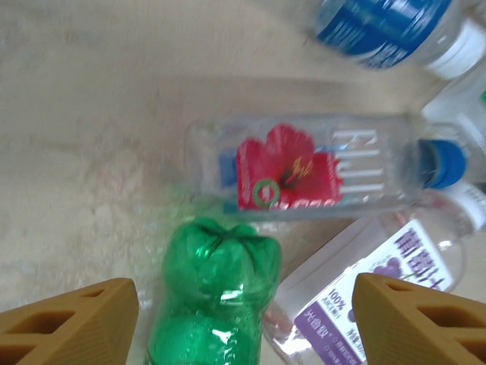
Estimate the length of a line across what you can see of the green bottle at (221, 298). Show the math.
Actual size ≈ 5.4 cm
Edges: (164, 288), (266, 307)
Size in pixels = √((266 - 164)² + (307 - 288)²) = 104 px
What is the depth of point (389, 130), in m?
0.152
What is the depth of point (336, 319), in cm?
16.5
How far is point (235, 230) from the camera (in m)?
0.157
